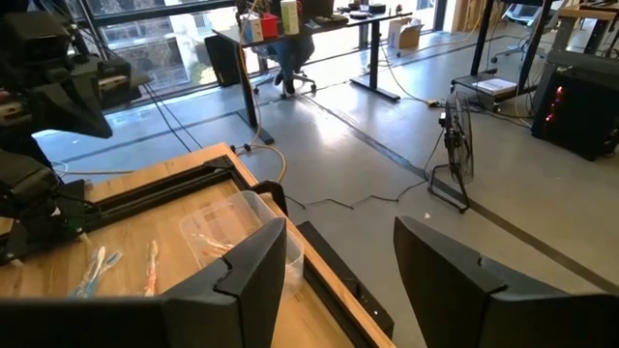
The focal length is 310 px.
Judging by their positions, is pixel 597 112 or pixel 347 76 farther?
pixel 347 76

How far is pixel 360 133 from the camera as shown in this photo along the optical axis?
267.5cm

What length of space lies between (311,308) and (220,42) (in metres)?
3.479

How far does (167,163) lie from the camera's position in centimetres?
81.5

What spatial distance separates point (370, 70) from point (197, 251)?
123.41 inches

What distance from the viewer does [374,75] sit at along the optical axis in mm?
3349

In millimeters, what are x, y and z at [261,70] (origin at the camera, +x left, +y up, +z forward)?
(649, 1247, 3765)

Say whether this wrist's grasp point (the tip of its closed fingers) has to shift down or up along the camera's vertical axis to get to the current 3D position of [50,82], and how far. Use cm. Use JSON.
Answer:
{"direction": "up", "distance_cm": 12.4}

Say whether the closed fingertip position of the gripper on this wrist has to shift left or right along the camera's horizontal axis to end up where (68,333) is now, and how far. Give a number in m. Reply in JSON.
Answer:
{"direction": "left", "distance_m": 0.039}

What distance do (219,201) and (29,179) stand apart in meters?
0.318

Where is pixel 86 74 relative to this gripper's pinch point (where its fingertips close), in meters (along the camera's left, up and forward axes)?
(0.293, 0.140, 0.272)

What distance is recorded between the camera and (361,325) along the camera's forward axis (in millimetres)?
424

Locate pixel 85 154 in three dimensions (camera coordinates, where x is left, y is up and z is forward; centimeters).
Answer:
(197.3, 16.7, 265.9)

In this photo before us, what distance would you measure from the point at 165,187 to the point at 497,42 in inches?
190.35

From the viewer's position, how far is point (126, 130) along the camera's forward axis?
2.983 m

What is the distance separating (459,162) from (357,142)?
980 mm

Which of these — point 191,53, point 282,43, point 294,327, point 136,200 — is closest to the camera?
point 294,327

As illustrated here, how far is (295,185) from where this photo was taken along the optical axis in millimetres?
2157

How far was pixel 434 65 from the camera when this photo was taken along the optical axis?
13.016 ft

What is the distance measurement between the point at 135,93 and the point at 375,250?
1.413m

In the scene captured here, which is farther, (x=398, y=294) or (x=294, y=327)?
(x=398, y=294)

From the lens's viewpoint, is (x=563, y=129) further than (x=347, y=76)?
No

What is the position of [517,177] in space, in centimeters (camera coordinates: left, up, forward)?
(-133.8, -2.5, 205.5)

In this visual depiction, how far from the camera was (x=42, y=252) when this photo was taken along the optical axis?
0.590 metres

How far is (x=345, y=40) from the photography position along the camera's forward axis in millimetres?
4534

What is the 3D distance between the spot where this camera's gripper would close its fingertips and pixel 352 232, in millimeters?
1692

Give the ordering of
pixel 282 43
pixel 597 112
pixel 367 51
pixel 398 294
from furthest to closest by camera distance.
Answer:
pixel 367 51, pixel 282 43, pixel 597 112, pixel 398 294
